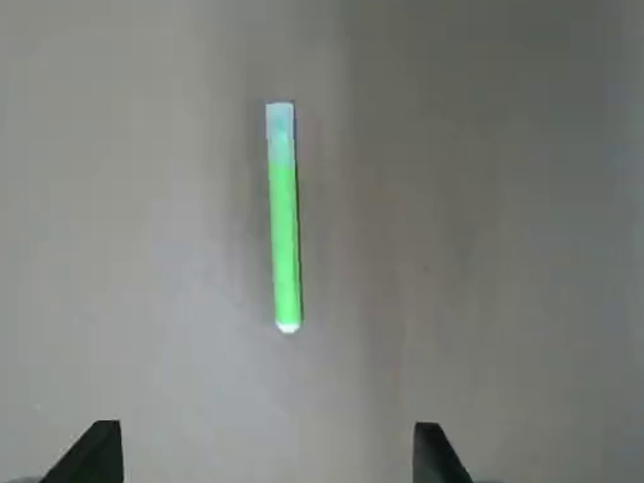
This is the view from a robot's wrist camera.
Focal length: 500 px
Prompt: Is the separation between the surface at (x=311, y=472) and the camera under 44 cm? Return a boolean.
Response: true

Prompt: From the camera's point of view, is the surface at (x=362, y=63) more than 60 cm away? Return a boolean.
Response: false

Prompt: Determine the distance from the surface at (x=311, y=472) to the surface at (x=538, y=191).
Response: around 22.5 cm

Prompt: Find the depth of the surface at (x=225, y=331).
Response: around 30.4 cm

